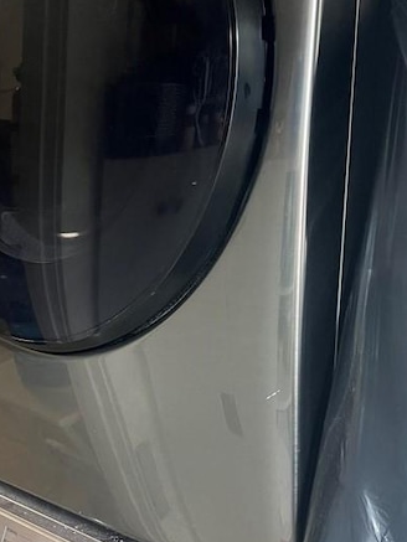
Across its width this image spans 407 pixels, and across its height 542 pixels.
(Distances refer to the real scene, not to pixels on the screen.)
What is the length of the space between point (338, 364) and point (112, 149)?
0.98 ft

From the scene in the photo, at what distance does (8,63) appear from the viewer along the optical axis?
34.1 inches

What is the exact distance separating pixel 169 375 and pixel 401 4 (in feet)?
1.33

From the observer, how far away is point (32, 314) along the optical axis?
2.96 feet

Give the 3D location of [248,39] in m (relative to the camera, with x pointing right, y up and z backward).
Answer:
(0.04, 0.20, -0.70)

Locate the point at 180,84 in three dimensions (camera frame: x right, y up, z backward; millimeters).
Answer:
(-21, 169, -730)

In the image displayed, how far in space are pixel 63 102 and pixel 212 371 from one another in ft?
1.03

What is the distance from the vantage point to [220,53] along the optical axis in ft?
2.31

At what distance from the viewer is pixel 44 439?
3.08 ft

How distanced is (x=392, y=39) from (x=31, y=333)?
19.4 inches

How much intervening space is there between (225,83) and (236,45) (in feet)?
0.11

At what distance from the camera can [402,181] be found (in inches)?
28.4

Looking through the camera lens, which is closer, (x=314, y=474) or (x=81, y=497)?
(x=314, y=474)

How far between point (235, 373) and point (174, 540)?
21 centimetres

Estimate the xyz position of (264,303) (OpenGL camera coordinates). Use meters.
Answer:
(0.05, -0.03, -0.73)

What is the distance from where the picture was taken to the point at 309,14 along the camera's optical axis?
0.69 metres

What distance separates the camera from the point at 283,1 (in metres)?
0.70

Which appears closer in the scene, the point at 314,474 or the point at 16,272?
the point at 314,474

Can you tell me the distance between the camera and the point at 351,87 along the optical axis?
737 mm

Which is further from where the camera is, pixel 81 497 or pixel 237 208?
pixel 81 497

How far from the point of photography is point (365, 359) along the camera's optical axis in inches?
28.5
